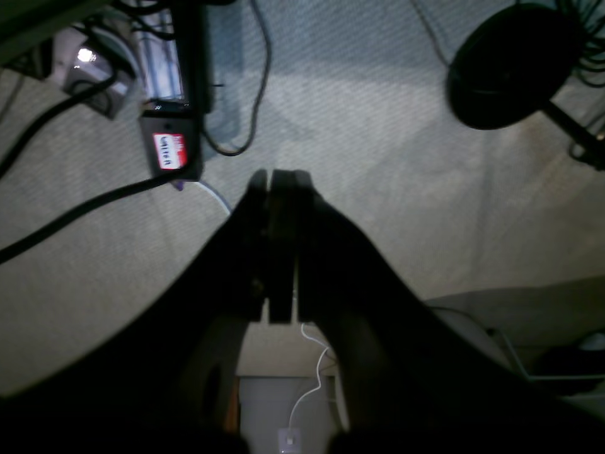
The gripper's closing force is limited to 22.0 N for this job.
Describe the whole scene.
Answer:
A greyish surface is seen from above, with dark gripper fingers reaching in from the bottom centre. Black cables and some electronic-looking equipment sit at the upper left, and a dark round object with an arm or stem is at the upper right. A thin white wire runs down to a small pale fitting near the bottom.
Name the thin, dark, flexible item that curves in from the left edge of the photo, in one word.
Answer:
Cable
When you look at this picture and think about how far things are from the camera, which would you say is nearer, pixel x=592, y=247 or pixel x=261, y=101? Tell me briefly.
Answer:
Comparing how far pixel x=592, y=247 and pixel x=261, y=101 are from the camera, the nearer is pixel x=261, y=101.
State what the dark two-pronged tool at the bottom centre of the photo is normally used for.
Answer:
It is used for grasping and holding objects.
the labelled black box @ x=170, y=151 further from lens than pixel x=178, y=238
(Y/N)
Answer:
N.
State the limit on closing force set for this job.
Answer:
22.0 N
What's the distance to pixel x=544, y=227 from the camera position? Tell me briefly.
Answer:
Pixel x=544, y=227 lies at roughly 90.0 centimeters from the camera.
